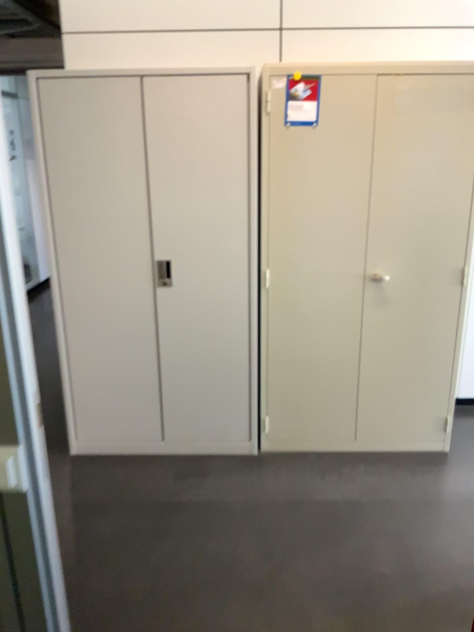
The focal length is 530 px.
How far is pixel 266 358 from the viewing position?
2725 mm

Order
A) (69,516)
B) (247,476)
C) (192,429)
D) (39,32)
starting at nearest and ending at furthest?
(69,516) → (247,476) → (192,429) → (39,32)

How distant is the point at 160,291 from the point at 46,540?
5.49 feet

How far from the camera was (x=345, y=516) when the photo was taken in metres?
2.33

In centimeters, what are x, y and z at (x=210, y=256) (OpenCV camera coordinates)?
(-13, -25, 255)

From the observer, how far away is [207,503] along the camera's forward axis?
7.93ft

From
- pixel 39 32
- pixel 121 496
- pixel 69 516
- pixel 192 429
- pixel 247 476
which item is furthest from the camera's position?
pixel 39 32

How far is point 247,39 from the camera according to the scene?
109 inches

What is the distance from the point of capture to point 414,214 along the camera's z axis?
8.21 feet

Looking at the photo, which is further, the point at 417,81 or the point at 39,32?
the point at 39,32

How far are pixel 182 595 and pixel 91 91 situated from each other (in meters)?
2.08

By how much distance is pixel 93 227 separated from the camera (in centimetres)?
253

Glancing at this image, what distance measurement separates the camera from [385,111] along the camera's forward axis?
2.37m

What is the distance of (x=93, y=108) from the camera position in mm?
2367

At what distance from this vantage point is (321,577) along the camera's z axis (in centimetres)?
199

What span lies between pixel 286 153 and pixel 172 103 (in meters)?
0.55

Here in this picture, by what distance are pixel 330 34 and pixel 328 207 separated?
3.22ft

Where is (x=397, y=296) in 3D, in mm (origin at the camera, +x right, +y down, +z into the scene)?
(795, -63, 2621)

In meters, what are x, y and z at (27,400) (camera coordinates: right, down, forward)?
(-0.37, 0.16, 0.93)

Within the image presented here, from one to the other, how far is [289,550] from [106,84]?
6.92 ft

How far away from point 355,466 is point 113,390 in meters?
1.30

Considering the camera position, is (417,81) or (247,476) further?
(247,476)

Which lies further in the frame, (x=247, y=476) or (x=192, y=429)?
(x=192, y=429)
